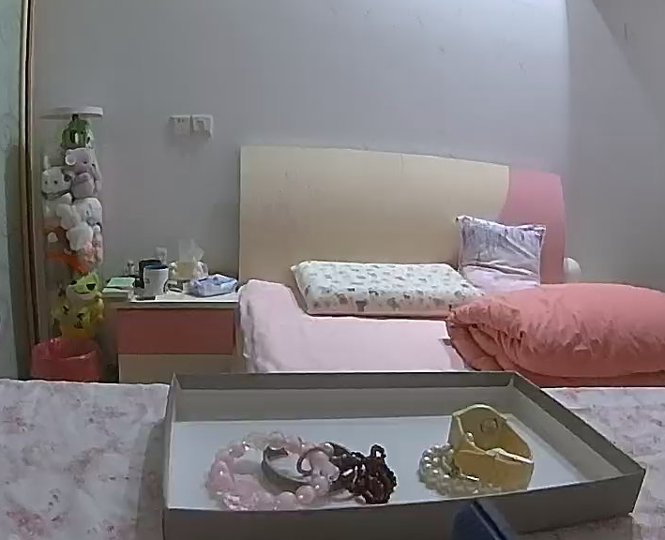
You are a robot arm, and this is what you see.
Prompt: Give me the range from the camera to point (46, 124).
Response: ~205.8 cm

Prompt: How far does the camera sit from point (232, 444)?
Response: ~38.9 cm

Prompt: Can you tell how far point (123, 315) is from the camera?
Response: ~197.7 cm

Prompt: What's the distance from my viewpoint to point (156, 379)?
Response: ~202.8 cm

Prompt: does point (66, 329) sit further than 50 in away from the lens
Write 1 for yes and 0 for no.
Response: 1

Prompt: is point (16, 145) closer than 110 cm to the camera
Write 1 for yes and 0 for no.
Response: 0

